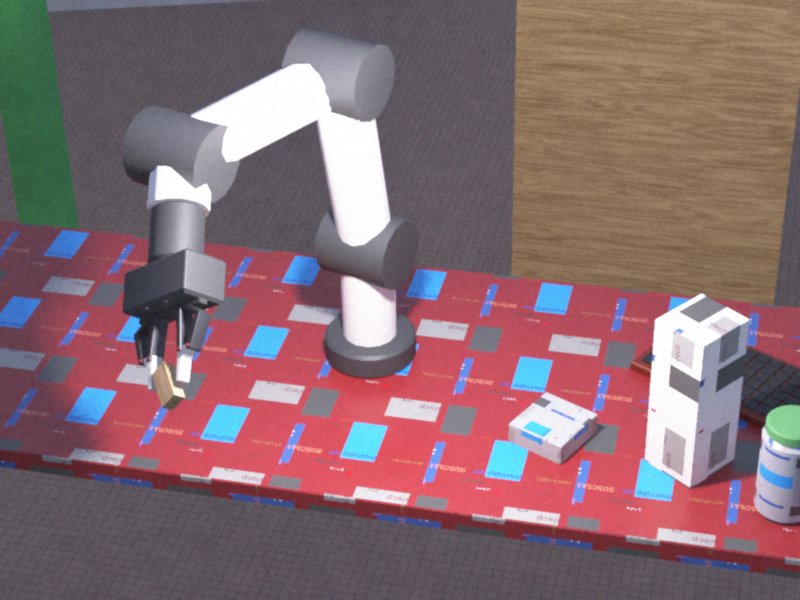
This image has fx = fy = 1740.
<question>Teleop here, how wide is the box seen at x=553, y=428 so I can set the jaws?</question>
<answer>about 9 centimetres</answer>
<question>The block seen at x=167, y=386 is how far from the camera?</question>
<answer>about 188 centimetres</answer>
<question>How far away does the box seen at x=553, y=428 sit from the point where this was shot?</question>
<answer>about 213 centimetres</answer>
